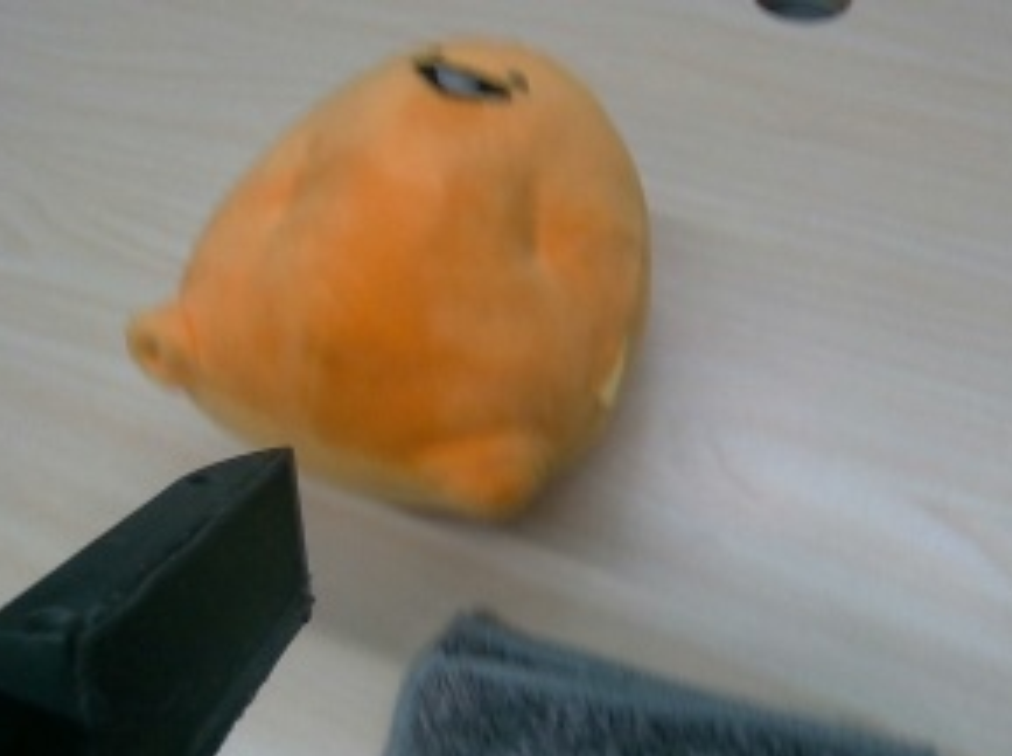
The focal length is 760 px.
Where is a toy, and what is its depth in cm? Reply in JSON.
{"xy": [421, 281], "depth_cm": 17.5}
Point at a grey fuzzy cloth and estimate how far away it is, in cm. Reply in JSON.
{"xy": [649, 754], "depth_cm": 19.1}
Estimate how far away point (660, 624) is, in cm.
22.5
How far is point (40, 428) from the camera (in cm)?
26.9
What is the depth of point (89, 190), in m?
0.330
